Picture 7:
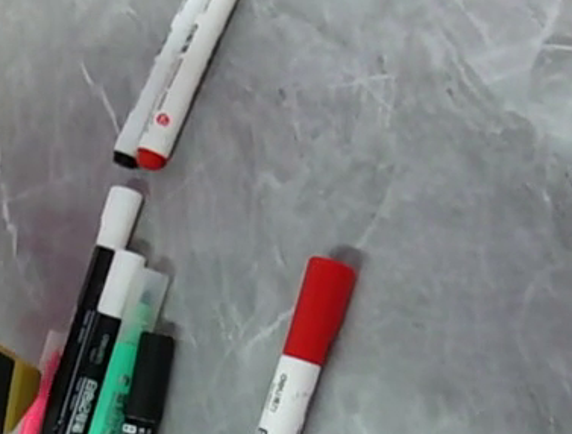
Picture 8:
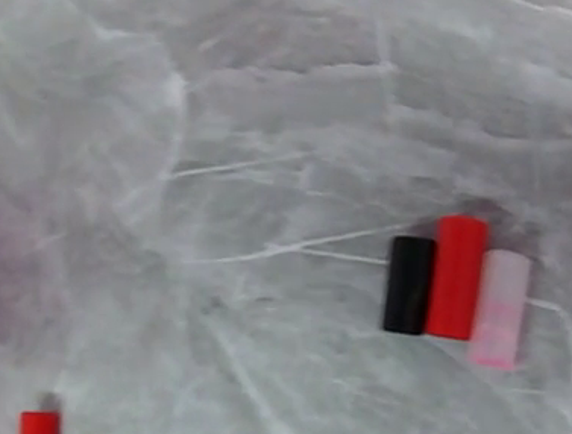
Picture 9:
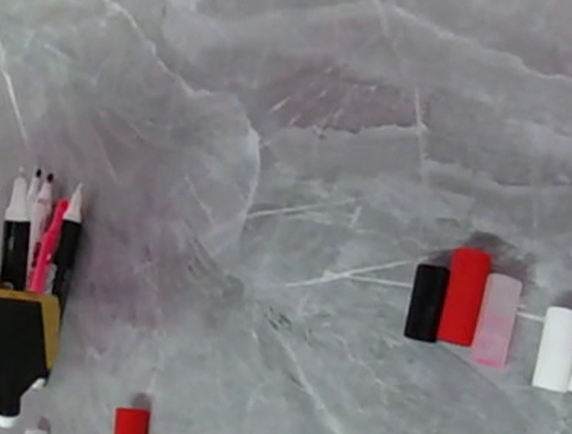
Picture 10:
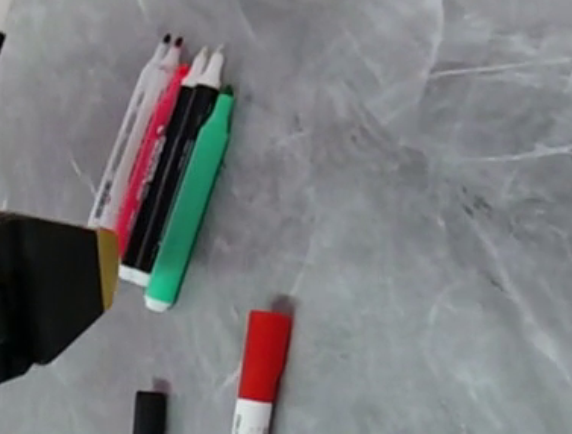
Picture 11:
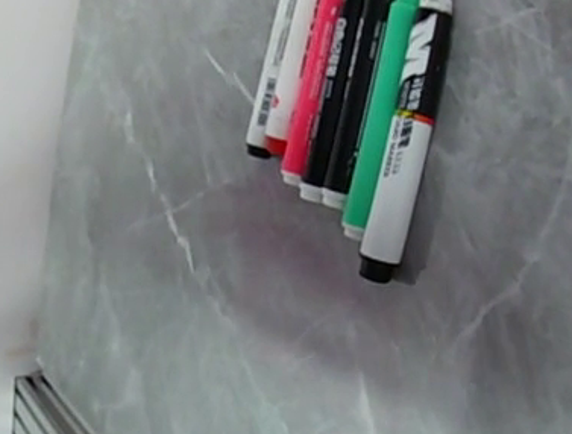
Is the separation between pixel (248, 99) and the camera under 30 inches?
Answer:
Yep
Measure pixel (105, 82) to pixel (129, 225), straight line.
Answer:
Best guess: 5.5 inches.
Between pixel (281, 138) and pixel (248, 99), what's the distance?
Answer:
Roughly 2.3 inches in a straight line.
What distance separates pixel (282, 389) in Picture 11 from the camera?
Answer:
The camera is 11.9 inches from pixel (282, 389) in Picture 11.
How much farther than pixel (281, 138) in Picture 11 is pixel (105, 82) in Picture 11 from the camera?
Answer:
It's 8.6 inches farther away.
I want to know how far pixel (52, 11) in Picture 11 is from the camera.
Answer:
24.7 inches or so.
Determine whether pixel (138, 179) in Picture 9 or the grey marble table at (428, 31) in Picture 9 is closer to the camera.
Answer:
I'd say the grey marble table at (428, 31) in Picture 9.
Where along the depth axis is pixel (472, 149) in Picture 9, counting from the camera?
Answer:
Looks like 11.1 inches.
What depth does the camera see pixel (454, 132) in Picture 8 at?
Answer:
I'd estimate 8.8 inches.
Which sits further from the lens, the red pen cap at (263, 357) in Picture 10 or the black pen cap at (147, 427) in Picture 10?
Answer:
The black pen cap.
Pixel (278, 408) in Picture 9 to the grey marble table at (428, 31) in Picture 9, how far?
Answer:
My estimate is 8.0 inches.
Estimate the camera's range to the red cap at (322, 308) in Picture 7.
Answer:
Depth: 9.2 inches.
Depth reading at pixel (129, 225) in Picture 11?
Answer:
Maybe 17.8 inches.
